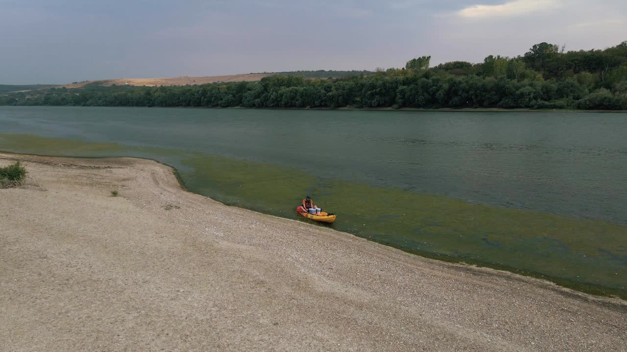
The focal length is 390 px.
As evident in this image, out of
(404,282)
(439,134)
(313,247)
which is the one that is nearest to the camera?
(404,282)

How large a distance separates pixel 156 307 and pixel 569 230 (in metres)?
15.1

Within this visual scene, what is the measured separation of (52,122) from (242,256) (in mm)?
81877

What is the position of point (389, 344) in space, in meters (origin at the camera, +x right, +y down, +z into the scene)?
(1.56, 3.46, 8.08)

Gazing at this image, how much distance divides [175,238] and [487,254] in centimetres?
1068

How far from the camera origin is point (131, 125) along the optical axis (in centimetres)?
6912

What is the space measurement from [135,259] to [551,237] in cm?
1450

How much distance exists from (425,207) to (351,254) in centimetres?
709

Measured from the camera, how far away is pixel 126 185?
870 inches

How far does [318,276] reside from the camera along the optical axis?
11102mm

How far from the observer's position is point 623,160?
93.1 ft

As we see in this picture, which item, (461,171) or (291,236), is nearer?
(291,236)

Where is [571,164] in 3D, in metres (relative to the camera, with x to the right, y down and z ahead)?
(18.28, -0.85, 27.89)

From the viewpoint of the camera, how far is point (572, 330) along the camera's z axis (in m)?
8.88

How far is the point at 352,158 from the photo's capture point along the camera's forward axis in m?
31.9

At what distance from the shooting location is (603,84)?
76312 millimetres

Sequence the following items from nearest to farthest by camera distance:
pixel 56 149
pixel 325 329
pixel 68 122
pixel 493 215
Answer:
pixel 325 329 < pixel 493 215 < pixel 56 149 < pixel 68 122

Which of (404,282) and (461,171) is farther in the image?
(461,171)

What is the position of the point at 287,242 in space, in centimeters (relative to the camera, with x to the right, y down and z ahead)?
(-91, 231, 1368)

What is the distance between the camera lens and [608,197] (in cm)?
1975

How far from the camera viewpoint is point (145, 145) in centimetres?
4231

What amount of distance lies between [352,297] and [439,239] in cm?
601

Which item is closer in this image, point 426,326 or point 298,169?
point 426,326
